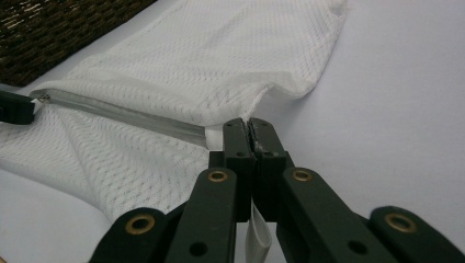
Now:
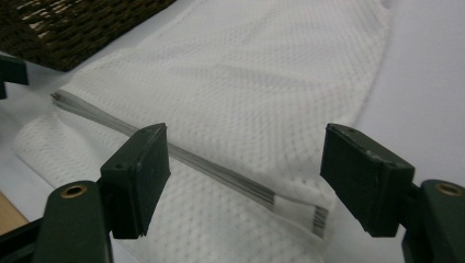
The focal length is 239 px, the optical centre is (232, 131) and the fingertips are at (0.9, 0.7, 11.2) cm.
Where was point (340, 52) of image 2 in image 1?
[292, 55]
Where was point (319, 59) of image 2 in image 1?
[273, 61]
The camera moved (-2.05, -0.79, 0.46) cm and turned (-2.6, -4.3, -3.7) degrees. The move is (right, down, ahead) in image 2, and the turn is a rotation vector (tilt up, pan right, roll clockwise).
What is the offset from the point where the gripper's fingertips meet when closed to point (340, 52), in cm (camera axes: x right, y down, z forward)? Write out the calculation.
In image 1: (292, 55)
Lens distortion: small
Without the rotation = (292, 55) rotated by (2.6, 4.3, 3.7) degrees = (318, 46)
Parallax in x = 318 - 340 = -22 px
Pixels from centre = 318 - 232 = 86 px
Depth = (focal length × move right - pixels from centre × move ahead) / parallax = (239 × (-2.05) - 86 × 0.46) / (-22) = (-489.95 - 39.56) / (-22) = -529.51 / (-22) = 24.1 cm
Right of the camera ≈ 11.0 cm
Down from the camera ≈ -8.1 cm
From the fingertips = (right, down, depth) - fingertips = (11.0, -8.1, 24.1) - (0.9, 0.7, 11.2) = (10.1, -8.8, 12.9) cm
Is that point where the fingertips would close? no
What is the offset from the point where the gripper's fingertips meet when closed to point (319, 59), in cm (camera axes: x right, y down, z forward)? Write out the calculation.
In image 1: (273, 61)
Lens distortion: small
Without the rotation = (273, 61) rotated by (2.6, 4.3, 3.7) degrees = (297, 51)
Parallax in x = 297 - 319 = -22 px
Pixels from centre = 297 - 232 = 65 px
Depth = (focal length × move right - pixels from centre × move ahead) / parallax = (239 × (-2.05) - 65 × 0.46) / (-22) = (-489.95 - 29.9) / (-22) = -519.85 / (-22) = 23.6 cm
Right of the camera = (x - centre x) × depth / focal length = (319 - 232) × 23.6 / 239 = 8.6 cm
Down from the camera = (y - centre y) × depth / focal length = (59 - 131) × 23.6 / 239 = -7.1 cm
From the fingertips = (right, down, depth) - fingertips = (8.6, -7.1, 23.6) - (0.9, 0.7, 11.2) = (7.7, -7.8, 12.4) cm
Is that point where the fingertips would close? no
